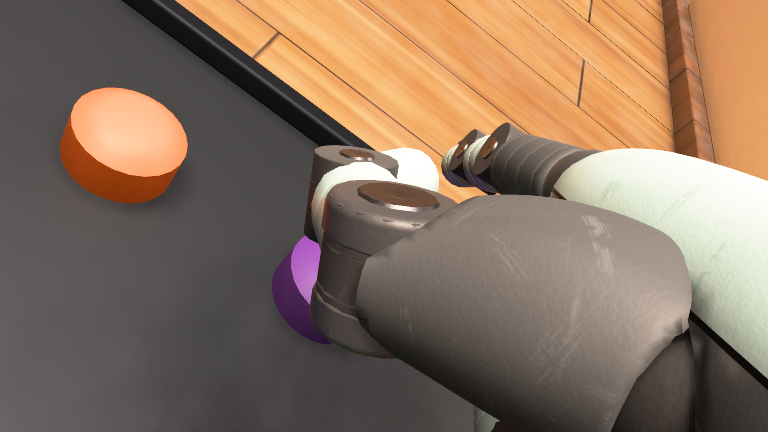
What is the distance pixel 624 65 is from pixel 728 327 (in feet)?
2.43

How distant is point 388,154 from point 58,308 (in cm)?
12.4

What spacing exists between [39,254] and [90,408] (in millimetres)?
52

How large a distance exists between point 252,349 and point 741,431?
19.3 cm

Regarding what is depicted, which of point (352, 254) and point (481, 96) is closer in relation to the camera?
point (352, 254)

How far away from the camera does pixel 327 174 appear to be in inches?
4.94

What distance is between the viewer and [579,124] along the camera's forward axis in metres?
0.59

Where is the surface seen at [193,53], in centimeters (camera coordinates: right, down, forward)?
(-8.5, -7.3, 30.7)

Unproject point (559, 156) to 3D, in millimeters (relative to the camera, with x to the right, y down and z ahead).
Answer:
(34, -12, 134)

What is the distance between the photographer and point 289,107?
0.31 metres

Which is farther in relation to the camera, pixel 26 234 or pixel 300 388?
pixel 300 388

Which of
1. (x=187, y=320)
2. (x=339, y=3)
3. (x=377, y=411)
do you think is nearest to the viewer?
(x=187, y=320)

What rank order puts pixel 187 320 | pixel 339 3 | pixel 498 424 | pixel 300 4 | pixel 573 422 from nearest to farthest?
pixel 573 422 → pixel 498 424 → pixel 187 320 → pixel 300 4 → pixel 339 3

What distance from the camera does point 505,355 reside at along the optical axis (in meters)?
0.08

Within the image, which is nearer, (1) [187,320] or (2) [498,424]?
(2) [498,424]

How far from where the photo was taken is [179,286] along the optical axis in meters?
0.23

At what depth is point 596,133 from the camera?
1.974 ft

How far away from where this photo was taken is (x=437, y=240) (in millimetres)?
88

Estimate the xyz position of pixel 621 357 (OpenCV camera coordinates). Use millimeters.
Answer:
(25, 15, 72)

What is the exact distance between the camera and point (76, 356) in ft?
0.66

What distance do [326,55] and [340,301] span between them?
1.182ft

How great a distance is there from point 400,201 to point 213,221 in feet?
0.57

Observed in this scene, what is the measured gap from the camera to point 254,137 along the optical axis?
0.30 metres
